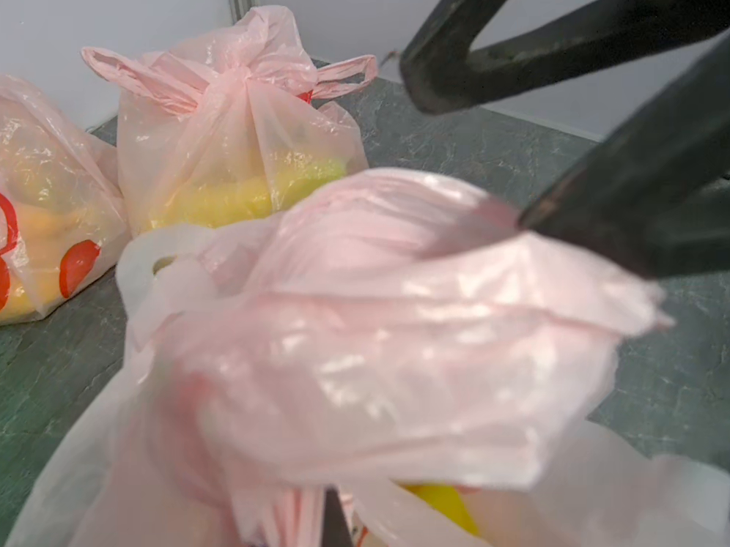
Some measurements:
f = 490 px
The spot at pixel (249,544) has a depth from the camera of 2.9 in.
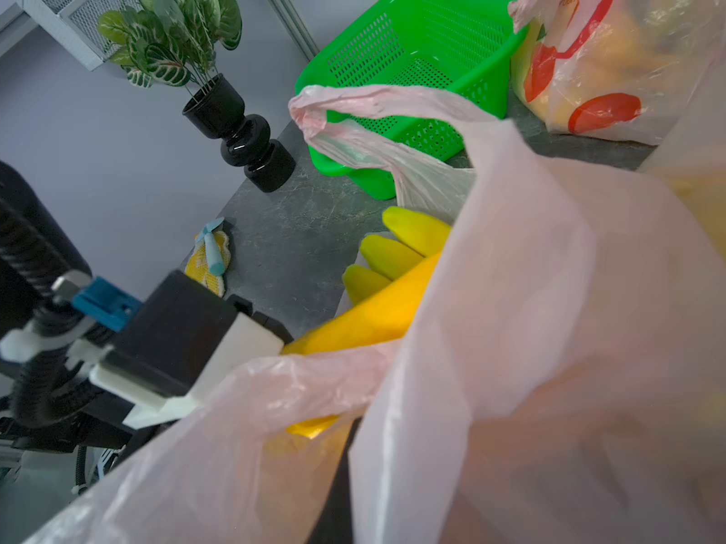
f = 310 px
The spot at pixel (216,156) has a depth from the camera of 26.7 in.
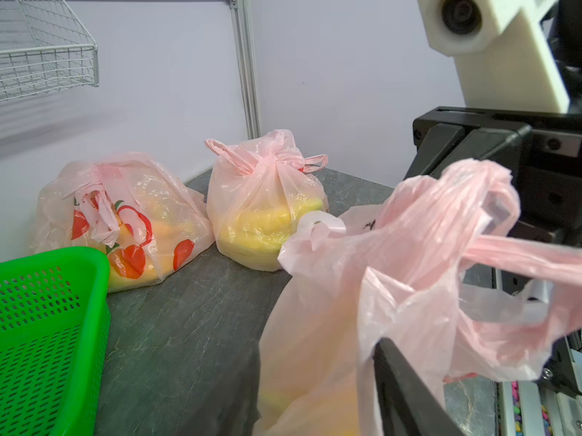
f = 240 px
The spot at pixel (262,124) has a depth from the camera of 33.2 in.
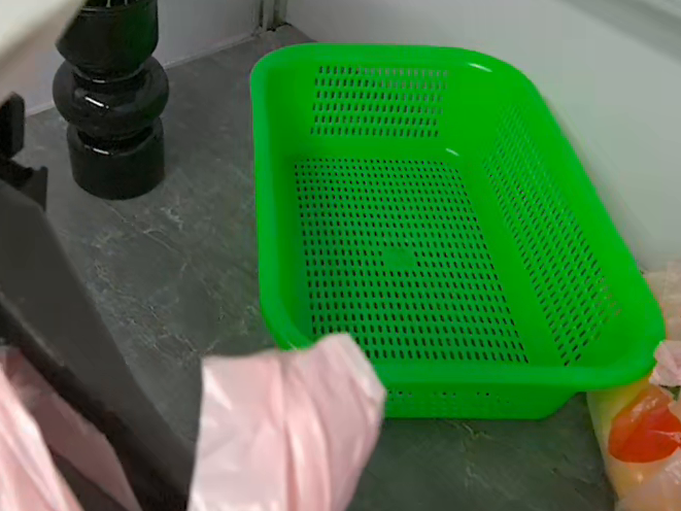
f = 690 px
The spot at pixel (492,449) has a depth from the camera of 20.4 in.
